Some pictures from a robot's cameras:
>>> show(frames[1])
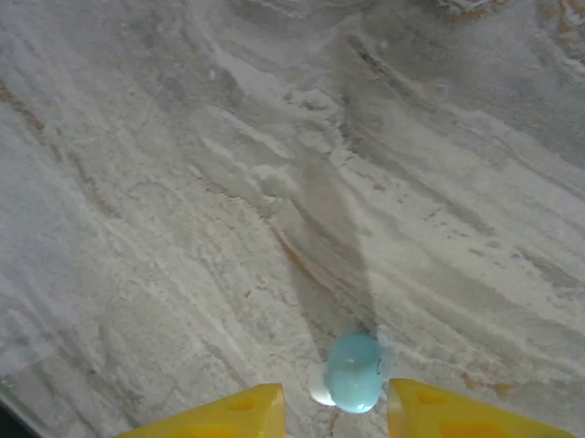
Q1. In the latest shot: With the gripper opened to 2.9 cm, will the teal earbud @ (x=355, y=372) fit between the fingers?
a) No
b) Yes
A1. b

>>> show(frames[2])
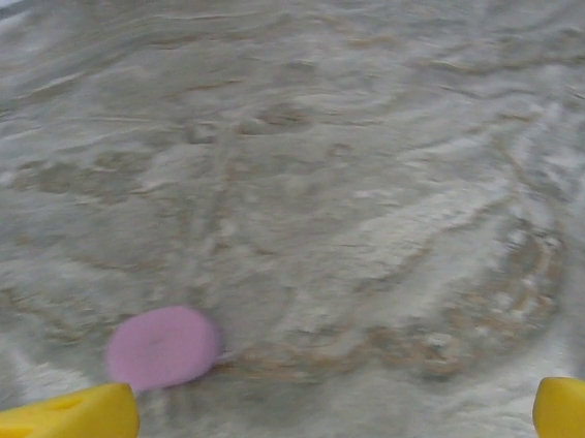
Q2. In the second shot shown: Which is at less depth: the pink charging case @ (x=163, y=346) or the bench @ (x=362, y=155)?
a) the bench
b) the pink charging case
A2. b

